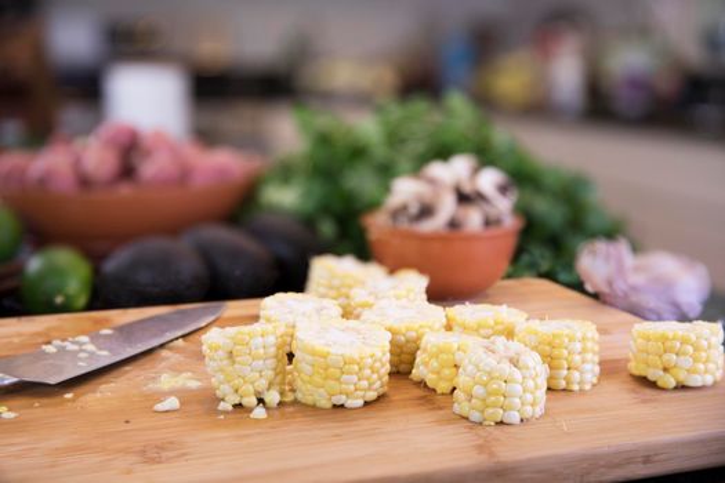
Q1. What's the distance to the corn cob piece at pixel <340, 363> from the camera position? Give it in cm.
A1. About 76.0 cm from the camera.

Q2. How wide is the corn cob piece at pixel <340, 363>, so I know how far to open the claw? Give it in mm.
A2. I'd estimate 50 mm.

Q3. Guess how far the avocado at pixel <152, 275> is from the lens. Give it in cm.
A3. Roughly 95.3 cm.

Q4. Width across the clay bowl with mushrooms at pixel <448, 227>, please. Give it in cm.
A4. 11.3 cm wide.

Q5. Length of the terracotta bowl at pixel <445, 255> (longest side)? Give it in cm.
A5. It measures roughly 10.2 cm.

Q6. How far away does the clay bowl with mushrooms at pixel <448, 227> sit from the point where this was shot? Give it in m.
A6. Somewhere near 0.957 m.

